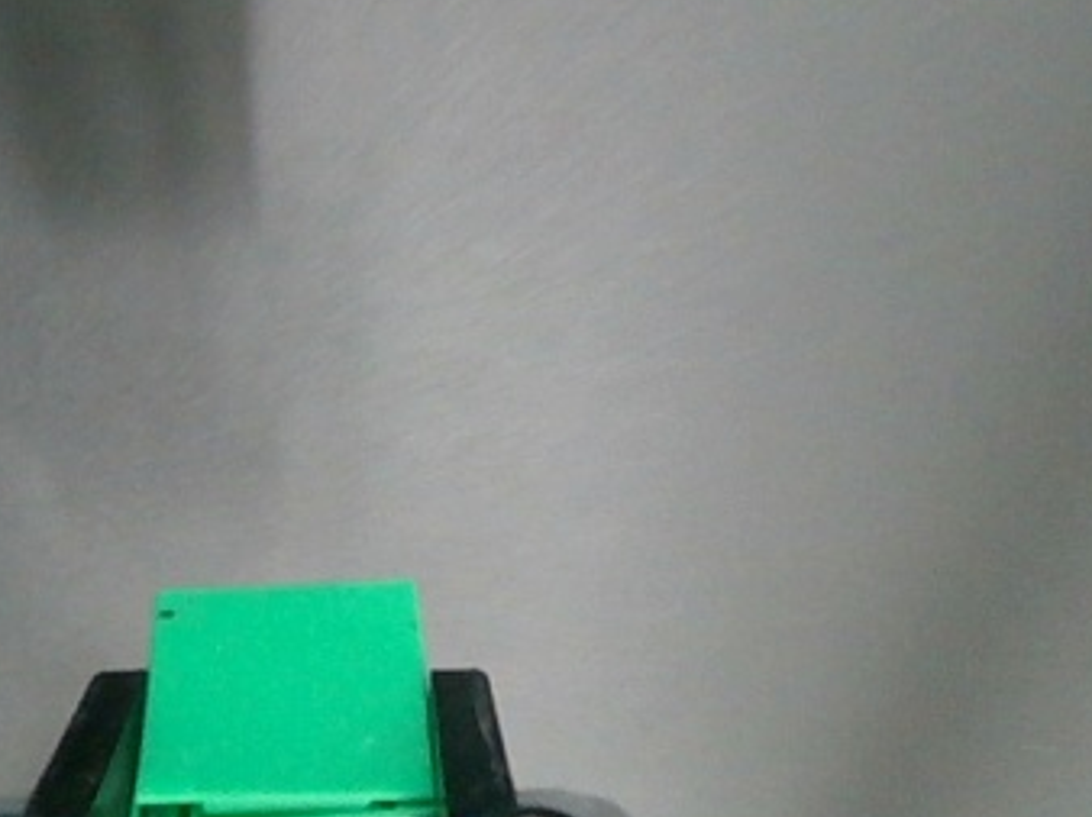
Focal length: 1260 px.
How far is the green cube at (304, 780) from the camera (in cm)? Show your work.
Real size ≈ 3.3 cm
Endpoints: (137, 789), (437, 774)
Size in pixels = sqrt((437 - 137)^2 + (789 - 774)^2) = 300 px
Depth = focal length * real size / size in pixels = 1260 * 3.3 / 300 = 13.9 cm
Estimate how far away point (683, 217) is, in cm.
22.7
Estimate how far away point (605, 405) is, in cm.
25.2
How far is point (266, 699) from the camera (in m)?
0.146
